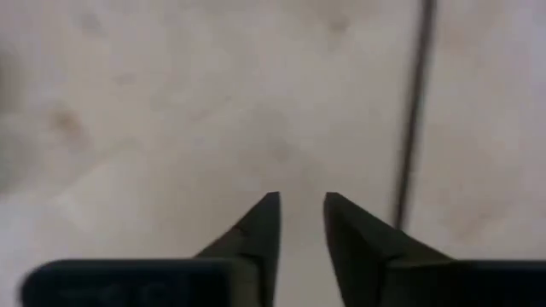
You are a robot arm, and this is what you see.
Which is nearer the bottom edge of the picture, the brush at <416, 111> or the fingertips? the fingertips
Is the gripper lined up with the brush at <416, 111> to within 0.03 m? no
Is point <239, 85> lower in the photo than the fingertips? no
